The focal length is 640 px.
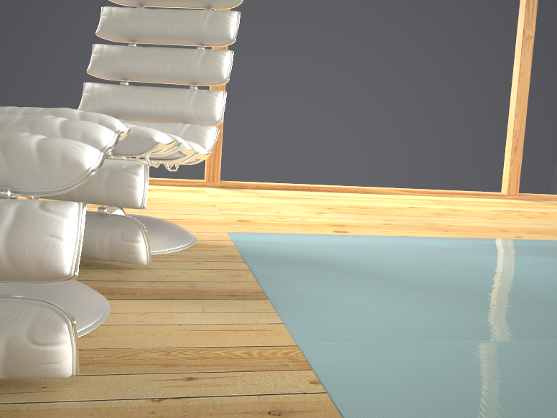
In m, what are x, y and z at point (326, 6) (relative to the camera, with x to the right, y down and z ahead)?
(0.28, -1.16, 3.56)

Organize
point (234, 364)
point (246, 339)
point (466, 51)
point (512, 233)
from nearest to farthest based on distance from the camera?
point (234, 364), point (246, 339), point (512, 233), point (466, 51)

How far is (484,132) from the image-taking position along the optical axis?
12.8 feet

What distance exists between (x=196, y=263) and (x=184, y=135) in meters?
0.52

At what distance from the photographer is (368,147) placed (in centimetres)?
376

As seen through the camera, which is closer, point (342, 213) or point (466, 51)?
point (342, 213)

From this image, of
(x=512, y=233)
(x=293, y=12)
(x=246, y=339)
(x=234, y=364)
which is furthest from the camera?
(x=293, y=12)

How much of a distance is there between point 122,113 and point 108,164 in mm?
679

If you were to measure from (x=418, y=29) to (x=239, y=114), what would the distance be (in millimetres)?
1183

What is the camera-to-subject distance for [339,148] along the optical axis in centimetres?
372

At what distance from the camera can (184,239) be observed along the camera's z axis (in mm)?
2110

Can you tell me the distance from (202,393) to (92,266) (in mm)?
832

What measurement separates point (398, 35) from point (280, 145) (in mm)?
952

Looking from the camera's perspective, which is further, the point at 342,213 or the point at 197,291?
the point at 342,213

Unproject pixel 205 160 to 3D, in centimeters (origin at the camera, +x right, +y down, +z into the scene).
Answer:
(-41, -27, 357)

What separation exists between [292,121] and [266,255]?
5.65 ft

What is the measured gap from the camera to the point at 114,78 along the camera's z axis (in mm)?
2407

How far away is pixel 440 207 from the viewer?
3.42 m

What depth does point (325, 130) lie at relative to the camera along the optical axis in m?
3.69

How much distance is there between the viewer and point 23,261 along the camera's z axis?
3.15ft

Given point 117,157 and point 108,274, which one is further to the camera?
point 117,157

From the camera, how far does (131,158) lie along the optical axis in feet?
6.66

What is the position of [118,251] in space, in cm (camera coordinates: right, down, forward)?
(-43, 11, 173)
